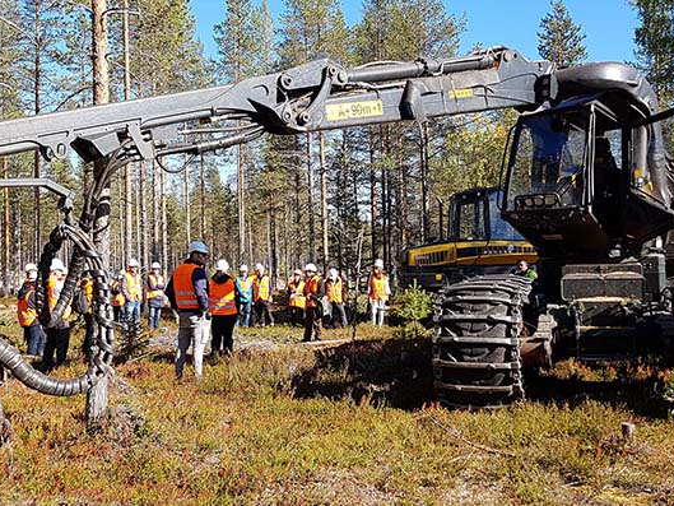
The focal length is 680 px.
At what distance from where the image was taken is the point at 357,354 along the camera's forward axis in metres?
10.4

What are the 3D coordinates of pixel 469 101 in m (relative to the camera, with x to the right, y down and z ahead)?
(1.34, -1.54, 7.03)

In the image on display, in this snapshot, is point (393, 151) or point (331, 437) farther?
point (393, 151)

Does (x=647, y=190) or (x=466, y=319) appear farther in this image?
(x=647, y=190)

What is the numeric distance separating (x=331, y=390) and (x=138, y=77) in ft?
60.9

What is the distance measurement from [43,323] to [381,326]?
1167 centimetres

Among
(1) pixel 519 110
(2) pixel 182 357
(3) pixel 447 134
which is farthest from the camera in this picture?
(3) pixel 447 134

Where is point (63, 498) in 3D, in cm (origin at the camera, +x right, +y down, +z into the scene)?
(-206, 185, 502)

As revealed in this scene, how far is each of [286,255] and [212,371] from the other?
151ft

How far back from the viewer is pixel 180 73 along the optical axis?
28.3 metres

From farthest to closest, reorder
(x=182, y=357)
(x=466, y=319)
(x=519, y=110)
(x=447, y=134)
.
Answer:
(x=447, y=134) → (x=182, y=357) → (x=519, y=110) → (x=466, y=319)

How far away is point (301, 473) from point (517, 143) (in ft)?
14.1

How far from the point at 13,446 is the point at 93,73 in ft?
16.6

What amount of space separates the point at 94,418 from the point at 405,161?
2648 cm

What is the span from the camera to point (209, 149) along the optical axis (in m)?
5.96

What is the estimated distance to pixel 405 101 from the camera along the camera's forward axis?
6716 millimetres

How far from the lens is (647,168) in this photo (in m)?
7.64

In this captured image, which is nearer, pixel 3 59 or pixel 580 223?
pixel 3 59

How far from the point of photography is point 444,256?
17.1 meters

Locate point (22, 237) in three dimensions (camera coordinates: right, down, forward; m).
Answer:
(-23.76, -1.15, 50.32)

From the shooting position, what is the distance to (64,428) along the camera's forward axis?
667 centimetres

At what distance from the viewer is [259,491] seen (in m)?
5.15

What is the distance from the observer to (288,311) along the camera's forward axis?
21.2 metres
